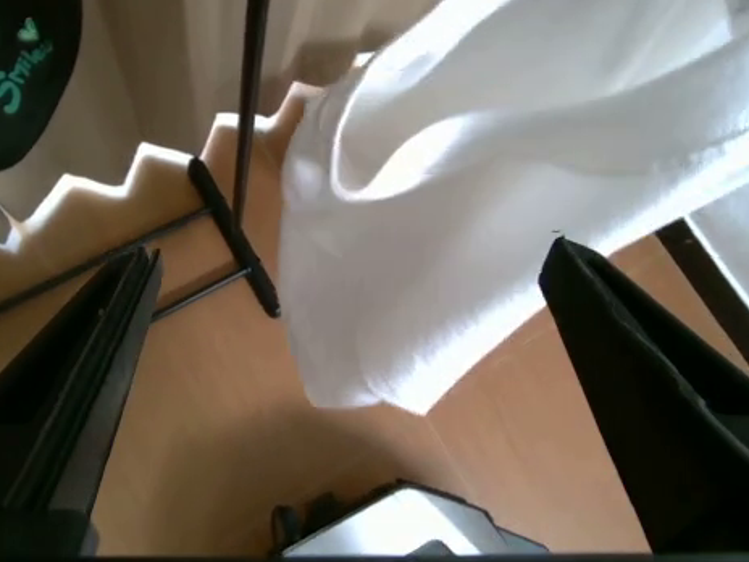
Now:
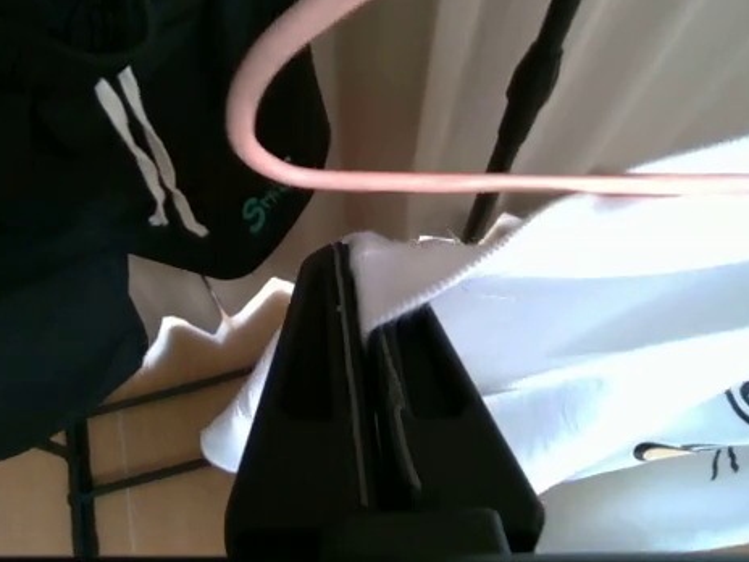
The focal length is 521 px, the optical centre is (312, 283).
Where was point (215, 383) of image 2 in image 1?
[24, 300]
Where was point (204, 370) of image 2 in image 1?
[8, 287]
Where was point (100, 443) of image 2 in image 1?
out of view
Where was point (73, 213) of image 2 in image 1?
out of view
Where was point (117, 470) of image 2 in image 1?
out of view
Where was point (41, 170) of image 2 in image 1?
out of view
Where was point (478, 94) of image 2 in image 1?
out of view
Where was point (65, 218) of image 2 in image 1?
out of view
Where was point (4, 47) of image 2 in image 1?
out of view
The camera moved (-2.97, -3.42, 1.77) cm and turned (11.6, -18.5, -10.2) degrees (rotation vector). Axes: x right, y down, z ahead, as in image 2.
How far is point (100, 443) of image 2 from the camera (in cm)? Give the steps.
Same point in image 1: out of view, so can't triangulate
Depth ≈ 109.5 cm
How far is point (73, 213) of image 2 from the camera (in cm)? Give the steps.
Same point in image 1: out of view, so can't triangulate
Depth ≈ 34.3 cm
